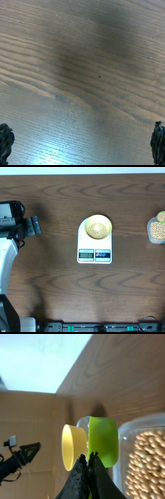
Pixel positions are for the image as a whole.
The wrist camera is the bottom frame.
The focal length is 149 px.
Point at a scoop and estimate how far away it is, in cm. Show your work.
Pixel: (102, 440)
Edges: (88, 442), (118, 442)
Size in pixels = 118 - 88 = 30 px
Physical size ≈ 2.4 cm
Depth = focal length * physical size / size in pixels = 149 * 2.4 / 30 = 11.9 cm
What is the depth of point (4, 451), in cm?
99.9
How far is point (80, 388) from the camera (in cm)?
57.0
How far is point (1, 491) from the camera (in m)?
1.030
